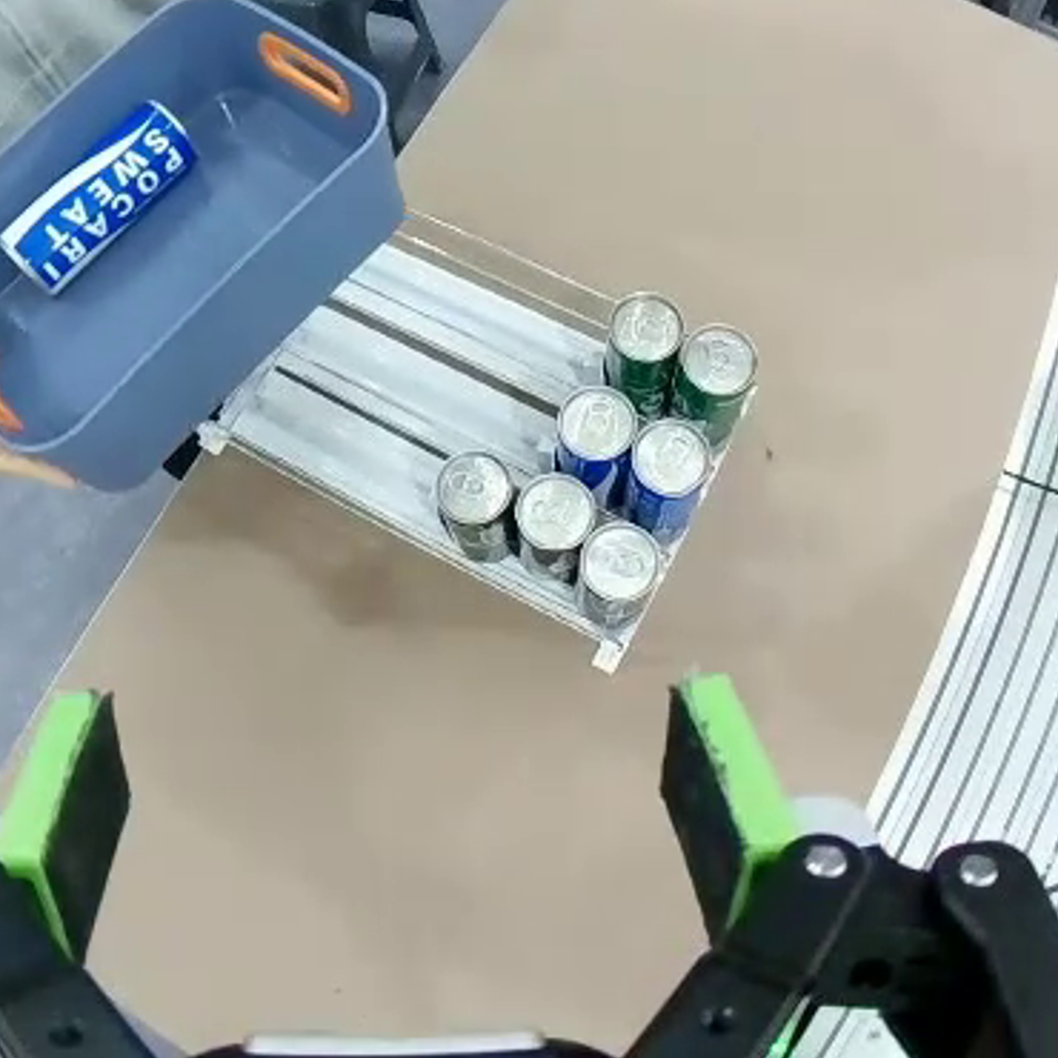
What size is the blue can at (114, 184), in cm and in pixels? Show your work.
Real size ≈ 15.2 cm
Edge pixels: (21, 271), (178, 125)
Size in pixels = √((178 - 21)² + (271 - 125)²) = 214 px
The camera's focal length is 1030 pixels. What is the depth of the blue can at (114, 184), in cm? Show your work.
Distance = focal length × real size / size in pixels = 1030 × 15.2 / 214 = 73.2 cm
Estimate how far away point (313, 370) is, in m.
0.85
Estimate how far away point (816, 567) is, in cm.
73.3
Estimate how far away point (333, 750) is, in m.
0.73
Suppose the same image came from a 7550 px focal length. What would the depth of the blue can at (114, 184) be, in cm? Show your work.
Distance = focal length × real size / size in pixels = 7550 × 15.2 / 214 = 536.3 cm
